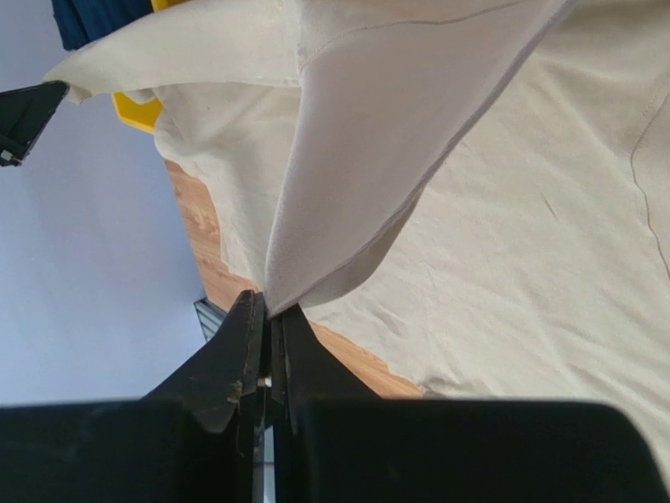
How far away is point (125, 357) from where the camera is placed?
96.9cm

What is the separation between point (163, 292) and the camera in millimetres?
991

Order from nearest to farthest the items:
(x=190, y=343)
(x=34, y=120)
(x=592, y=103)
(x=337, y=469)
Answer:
(x=337, y=469), (x=592, y=103), (x=34, y=120), (x=190, y=343)

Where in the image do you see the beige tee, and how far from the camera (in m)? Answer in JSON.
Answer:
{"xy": [528, 212], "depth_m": 0.359}

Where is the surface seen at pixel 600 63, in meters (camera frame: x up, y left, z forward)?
(0.094, -0.132, 0.287)

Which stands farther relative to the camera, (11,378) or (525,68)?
(11,378)

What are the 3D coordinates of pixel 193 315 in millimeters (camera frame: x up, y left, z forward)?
(-124, 276, 1044)

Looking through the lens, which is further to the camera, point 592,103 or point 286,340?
point 592,103

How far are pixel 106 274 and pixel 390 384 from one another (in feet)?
1.873

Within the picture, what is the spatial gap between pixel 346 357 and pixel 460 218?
0.281 metres

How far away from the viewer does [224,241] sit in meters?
0.783

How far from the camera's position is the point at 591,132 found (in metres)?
0.306

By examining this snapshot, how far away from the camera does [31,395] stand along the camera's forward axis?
2.870 ft

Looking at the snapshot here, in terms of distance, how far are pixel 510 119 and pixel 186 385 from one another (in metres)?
0.305

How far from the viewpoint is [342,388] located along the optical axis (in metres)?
0.083

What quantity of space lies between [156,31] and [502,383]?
1.299ft

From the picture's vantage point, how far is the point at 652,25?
263mm

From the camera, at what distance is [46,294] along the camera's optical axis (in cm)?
85.7
